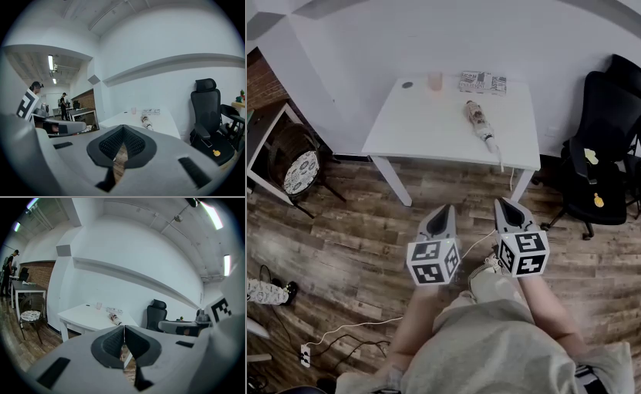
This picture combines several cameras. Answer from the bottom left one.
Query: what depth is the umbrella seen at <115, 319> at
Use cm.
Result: I'd estimate 55.4 centimeters.
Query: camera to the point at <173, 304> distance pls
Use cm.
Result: I'd say 123.7 centimeters.
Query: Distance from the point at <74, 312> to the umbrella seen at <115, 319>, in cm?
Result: Somewhere around 43.3 centimeters.
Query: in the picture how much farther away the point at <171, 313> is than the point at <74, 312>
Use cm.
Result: 77.4 centimeters farther.
